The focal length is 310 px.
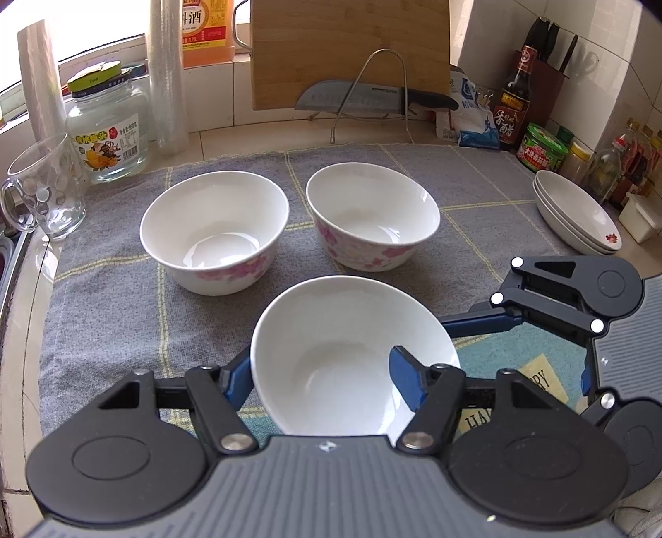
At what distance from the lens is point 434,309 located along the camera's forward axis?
241mm

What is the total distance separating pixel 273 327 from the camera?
0.153 metres

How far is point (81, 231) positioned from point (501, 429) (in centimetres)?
36.5

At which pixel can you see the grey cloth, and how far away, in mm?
[104, 315], 195 mm

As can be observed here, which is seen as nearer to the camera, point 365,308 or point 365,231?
point 365,308

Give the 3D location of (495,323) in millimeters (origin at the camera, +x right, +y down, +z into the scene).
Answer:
(93, 25, 152)

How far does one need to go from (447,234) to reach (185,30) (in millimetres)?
435

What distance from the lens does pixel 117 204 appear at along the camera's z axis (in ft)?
0.905

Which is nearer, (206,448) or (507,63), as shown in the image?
(206,448)

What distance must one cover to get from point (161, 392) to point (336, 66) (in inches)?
16.96

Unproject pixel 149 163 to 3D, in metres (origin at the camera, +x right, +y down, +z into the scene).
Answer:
(-0.235, -0.151, 0.338)

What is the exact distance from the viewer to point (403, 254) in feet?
0.742

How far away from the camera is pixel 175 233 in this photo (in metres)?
0.221

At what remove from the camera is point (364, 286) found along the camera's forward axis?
17.8 cm

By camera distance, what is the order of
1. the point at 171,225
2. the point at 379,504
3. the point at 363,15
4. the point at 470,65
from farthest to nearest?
the point at 470,65 → the point at 363,15 → the point at 171,225 → the point at 379,504

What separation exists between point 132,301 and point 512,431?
249 millimetres

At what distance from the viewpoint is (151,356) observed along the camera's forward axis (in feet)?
0.574

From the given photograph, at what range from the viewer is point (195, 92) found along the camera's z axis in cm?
36.1
